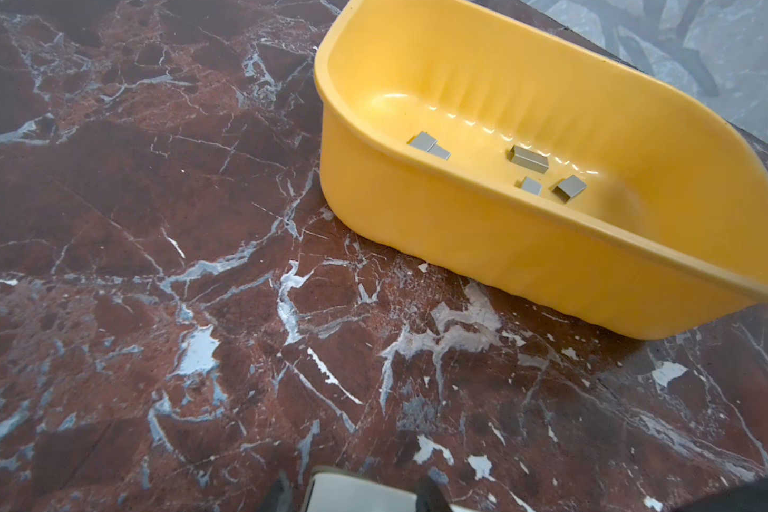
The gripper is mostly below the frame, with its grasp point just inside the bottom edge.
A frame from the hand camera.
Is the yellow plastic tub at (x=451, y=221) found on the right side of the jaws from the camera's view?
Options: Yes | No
Yes
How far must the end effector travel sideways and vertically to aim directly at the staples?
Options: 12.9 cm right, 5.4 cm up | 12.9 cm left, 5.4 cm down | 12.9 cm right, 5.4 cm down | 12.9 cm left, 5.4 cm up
12.9 cm right, 5.4 cm up
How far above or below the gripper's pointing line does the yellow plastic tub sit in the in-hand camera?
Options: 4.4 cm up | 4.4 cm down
4.4 cm up
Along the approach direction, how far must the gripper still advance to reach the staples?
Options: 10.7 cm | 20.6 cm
20.6 cm
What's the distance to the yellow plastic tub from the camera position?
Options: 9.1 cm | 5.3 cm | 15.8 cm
15.8 cm
